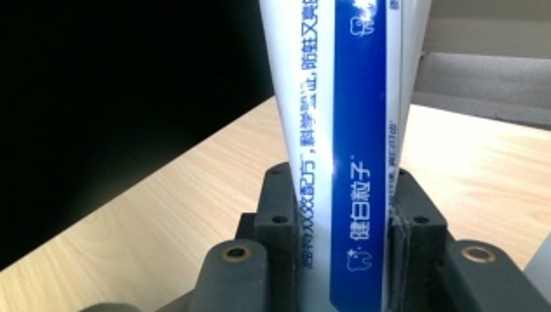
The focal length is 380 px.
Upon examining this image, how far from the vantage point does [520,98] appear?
1.28 meters

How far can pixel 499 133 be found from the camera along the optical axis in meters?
0.35

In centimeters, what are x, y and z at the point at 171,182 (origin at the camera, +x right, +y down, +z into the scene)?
(-12.3, 3.2, 46.2)

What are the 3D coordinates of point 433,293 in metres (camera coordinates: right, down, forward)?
(0.033, 0.028, 0.075)

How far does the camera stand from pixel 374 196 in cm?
8.1

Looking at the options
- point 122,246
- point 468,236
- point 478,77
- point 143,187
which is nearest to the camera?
point 468,236

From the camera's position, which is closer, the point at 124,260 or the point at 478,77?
the point at 124,260

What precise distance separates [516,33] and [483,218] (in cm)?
118.1

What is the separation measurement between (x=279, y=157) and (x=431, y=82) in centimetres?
127.9

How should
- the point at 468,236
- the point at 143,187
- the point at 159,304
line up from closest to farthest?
the point at 468,236 → the point at 159,304 → the point at 143,187

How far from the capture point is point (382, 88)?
0.246 ft

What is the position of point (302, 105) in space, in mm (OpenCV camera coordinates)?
(6, -10, 77)

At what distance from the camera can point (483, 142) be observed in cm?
35.2

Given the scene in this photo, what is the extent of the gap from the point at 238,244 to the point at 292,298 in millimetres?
17

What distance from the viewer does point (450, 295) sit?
0.07 metres

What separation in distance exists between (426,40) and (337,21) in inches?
60.34

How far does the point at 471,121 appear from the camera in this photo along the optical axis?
384 mm

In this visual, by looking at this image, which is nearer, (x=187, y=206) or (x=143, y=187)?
(x=187, y=206)

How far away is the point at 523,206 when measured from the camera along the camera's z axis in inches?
10.92

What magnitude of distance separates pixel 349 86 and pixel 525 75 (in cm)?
145.5

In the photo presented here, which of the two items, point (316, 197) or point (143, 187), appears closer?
point (316, 197)

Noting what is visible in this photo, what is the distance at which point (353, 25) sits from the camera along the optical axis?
0.07 m

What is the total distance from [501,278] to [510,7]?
4.581 feet
